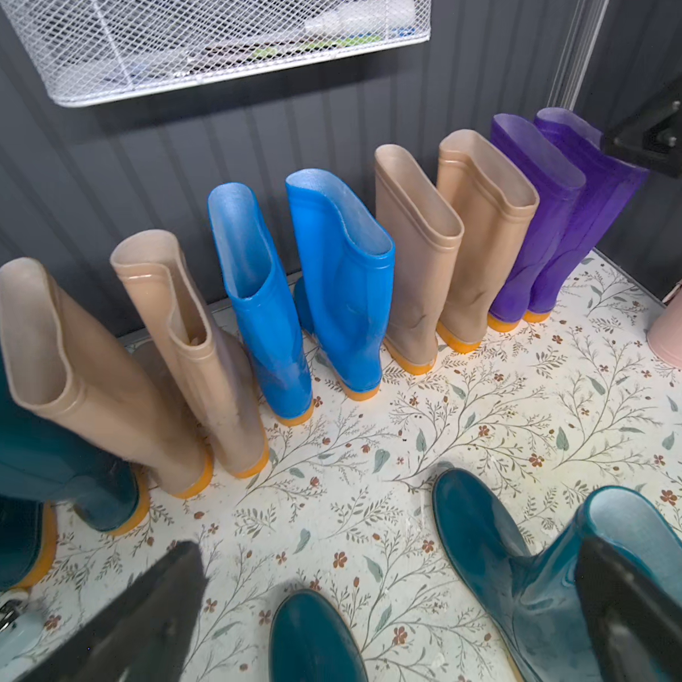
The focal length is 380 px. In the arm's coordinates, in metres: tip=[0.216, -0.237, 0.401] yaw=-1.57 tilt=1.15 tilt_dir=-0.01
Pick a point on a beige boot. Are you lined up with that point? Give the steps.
Beige boot: at (77, 379)
Where the gripper would land if lowered vertically: (381, 643)
Error right in the picture ≈ -0.221 m
Error up in the picture ≈ 0.133 m
Picture right, in the arm's axes = (cos(yaw), sin(yaw)) = (cos(-1.57), sin(-1.57)) = (0.001, -1.000)
Picture up, in the arm's axes = (-sin(yaw), cos(yaw)) = (1.000, 0.001)
Move = error right × picture right + error up × picture up = -0.221 × (0.001, -1.000) + 0.133 × (1.000, 0.001) = (0.133, 0.221) m
Goal = tip + move = (0.216, -0.237) + (0.133, 0.221) = (0.349, -0.016) m
Distance to move = √(0.133² + 0.221²) = 0.258 m
Lined up (within 0.02 m)? 0.258 ≥ 0.02, so no
